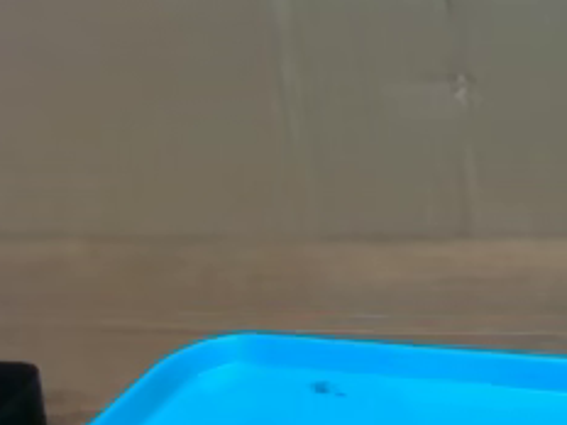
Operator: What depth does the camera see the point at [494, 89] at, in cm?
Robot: ~58.5 centimetres.
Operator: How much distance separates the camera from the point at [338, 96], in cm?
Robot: ~64.4 centimetres.
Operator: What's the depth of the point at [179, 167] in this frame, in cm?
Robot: ~73.7 centimetres.
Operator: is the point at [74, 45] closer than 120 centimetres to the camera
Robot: Yes.
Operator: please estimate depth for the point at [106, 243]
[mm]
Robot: ~783 millimetres.
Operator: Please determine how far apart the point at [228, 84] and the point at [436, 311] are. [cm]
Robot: ~27.7 centimetres.
